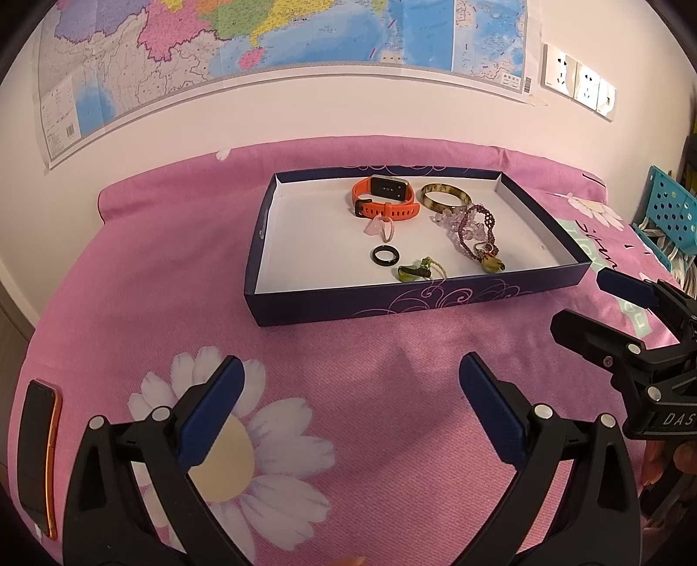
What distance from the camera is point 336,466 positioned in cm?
11.3

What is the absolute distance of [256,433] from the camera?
12.3cm

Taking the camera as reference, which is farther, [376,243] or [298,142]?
[298,142]

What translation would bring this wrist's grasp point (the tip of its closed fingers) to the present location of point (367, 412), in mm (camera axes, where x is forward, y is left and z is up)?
(4, -9, -37)

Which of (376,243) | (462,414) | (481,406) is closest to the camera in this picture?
(481,406)

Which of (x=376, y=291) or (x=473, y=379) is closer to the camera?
(x=473, y=379)

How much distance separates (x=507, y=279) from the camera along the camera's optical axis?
172 millimetres

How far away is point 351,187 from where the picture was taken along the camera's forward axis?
30.2cm

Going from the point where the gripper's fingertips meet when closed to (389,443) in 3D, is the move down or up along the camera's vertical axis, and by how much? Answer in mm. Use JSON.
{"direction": "down", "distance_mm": 50}

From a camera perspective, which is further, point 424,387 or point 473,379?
point 424,387

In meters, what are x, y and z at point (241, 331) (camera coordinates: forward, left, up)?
(0.172, 0.075, -0.034)

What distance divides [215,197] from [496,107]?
0.450m

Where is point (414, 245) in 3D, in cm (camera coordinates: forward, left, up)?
(23.3, -5.7, 3.3)

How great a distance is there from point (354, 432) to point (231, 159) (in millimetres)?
372

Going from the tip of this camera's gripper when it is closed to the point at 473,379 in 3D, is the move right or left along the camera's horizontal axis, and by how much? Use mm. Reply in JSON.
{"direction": "right", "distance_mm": 48}

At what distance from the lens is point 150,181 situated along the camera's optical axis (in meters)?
0.324

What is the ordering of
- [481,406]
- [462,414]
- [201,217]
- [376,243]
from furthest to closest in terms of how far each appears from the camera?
[201,217] > [376,243] > [462,414] > [481,406]

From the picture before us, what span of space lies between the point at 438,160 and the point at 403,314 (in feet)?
0.940

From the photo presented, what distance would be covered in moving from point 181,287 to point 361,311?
16.0cm

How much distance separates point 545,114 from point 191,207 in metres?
0.597

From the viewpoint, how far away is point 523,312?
0.181 meters

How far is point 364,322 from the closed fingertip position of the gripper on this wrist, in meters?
0.050

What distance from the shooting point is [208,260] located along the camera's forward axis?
0.228 metres

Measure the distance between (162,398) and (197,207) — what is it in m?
0.259

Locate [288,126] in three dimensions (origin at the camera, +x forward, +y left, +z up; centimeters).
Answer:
(32.8, 8.9, 22.3)

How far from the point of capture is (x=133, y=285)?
0.206 m

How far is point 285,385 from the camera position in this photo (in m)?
0.146
